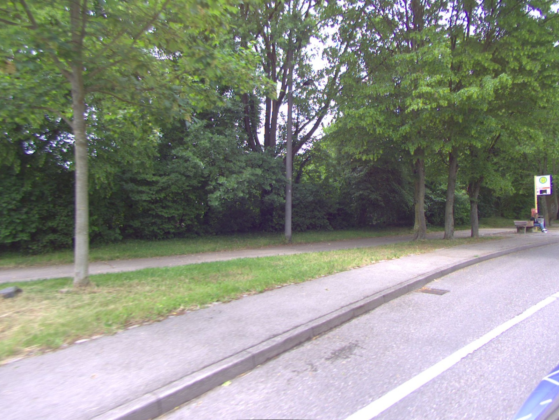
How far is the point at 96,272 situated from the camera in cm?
852

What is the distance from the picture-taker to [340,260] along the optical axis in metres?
8.85

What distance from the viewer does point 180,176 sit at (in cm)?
1458

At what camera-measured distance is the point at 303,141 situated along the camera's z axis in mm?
20642

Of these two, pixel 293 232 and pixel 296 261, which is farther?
pixel 293 232

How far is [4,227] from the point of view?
10.7 metres

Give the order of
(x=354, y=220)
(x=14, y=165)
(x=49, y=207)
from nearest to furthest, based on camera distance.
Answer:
(x=14, y=165) < (x=49, y=207) < (x=354, y=220)

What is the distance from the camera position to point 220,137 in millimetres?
14298

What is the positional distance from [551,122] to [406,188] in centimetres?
1193

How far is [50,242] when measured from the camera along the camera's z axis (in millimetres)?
12140

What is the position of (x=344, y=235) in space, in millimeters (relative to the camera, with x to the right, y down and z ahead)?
(3630, 1372, 19438)

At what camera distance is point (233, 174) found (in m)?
13.8

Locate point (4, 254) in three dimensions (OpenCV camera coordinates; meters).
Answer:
(-8.62, 1.33, 10.78)

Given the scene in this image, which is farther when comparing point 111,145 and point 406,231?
point 406,231

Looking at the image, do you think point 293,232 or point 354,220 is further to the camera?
point 354,220

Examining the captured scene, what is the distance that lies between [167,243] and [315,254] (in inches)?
279

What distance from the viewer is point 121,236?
15.8 metres

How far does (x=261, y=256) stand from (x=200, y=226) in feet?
25.6

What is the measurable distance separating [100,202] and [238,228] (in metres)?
8.33

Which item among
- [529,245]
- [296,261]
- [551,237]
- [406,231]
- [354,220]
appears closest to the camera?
[296,261]

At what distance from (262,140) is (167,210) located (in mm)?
9995

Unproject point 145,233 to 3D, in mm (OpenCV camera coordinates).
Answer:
(-5733, 980, 14836)

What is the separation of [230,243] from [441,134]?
31.8 ft
